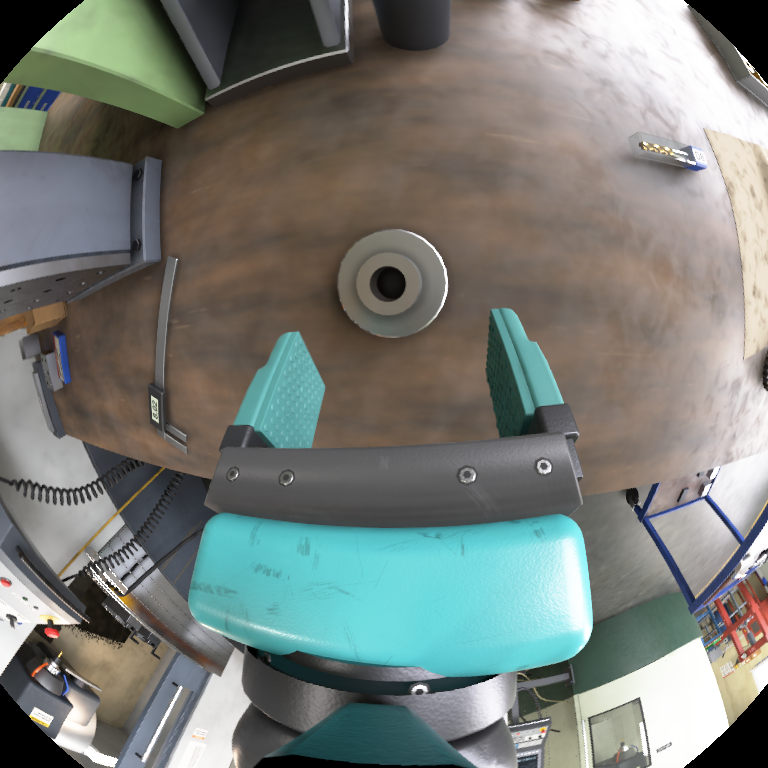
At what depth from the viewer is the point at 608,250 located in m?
0.170

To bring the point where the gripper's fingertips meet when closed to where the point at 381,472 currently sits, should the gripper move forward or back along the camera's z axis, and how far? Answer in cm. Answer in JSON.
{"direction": "back", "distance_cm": 6.6}

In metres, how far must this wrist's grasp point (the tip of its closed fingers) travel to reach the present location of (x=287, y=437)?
0.060

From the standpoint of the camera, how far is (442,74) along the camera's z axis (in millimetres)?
137

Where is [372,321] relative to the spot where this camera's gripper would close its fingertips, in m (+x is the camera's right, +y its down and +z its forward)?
(-0.014, -0.031, 0.080)

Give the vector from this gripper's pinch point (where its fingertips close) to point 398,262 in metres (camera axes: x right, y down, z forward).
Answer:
(0.003, -0.063, 0.046)

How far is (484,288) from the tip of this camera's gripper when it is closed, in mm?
112

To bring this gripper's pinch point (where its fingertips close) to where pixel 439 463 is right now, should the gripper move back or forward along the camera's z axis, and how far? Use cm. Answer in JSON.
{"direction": "back", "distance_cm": 6.7}

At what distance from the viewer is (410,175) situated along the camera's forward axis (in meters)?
0.177

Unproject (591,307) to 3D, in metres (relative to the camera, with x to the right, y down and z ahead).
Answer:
(0.166, -0.061, 0.189)

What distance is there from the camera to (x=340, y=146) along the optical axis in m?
0.173

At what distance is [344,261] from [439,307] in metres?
0.076

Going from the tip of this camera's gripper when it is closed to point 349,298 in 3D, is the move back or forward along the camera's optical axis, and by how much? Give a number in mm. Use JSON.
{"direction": "forward", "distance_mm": 77}

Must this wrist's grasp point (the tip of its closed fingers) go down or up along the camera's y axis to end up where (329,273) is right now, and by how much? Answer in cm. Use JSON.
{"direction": "up", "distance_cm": 7.0}

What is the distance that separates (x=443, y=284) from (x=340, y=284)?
7.4 centimetres

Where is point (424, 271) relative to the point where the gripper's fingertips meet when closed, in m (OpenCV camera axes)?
(0.022, -0.064, 0.062)

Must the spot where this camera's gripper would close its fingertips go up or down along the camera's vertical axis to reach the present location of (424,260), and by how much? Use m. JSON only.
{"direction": "up", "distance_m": 0.071}

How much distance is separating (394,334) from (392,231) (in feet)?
0.246

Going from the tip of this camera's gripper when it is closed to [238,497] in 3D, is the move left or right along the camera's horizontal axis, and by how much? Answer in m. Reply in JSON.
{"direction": "left", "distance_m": 0.044}

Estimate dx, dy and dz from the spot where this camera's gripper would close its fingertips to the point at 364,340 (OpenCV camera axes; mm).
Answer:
(-21, -20, 97)
